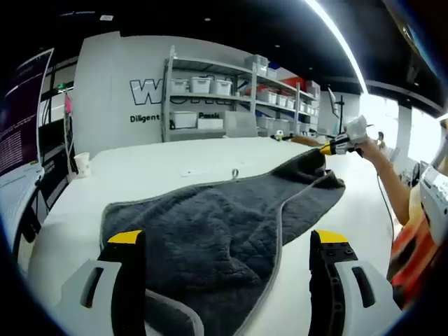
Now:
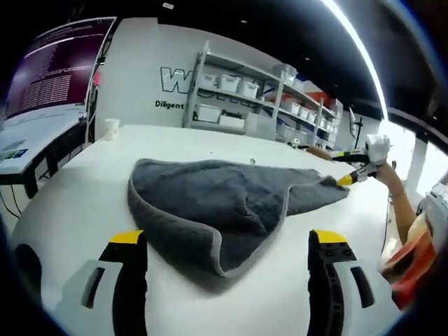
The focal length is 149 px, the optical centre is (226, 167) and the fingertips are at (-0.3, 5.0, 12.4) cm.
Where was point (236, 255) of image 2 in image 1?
[229, 323]
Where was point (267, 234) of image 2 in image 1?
[264, 284]
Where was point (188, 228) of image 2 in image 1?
[165, 309]
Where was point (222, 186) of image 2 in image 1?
[201, 224]
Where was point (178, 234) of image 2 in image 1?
[158, 313]
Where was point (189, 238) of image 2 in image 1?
[169, 319]
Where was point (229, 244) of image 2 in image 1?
[219, 311]
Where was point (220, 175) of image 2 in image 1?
[198, 205]
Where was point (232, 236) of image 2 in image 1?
[222, 295]
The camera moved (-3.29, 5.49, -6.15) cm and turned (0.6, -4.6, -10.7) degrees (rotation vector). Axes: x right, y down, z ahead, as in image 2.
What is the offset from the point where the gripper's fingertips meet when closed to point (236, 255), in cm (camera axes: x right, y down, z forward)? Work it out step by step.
Same point in image 1: (229, 323)
Lens distortion: too large to triangulate
Depth by eye ≈ 15.5 cm
Right of the camera ≈ 1.1 cm
Down from the camera ≈ 10.4 cm
Offset = (right, down, depth) - fingertips = (1.1, 10.4, 15.5) - (-0.3, 5.0, 12.4) = (1.4, 5.4, 3.1) cm
Would the fingertips close on that exact spot? no
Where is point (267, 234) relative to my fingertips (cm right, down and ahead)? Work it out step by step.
Same point in image 1: (264, 284)
Lens distortion: too large to triangulate
Depth by eye ≈ 19.3 cm
Right of the camera ≈ 5.9 cm
Down from the camera ≈ 9.7 cm
Offset = (right, down, depth) - fingertips = (5.9, 9.7, 19.3) - (-0.3, 5.0, 12.4) = (6.2, 4.7, 6.9) cm
Would the fingertips close on that exact spot? no
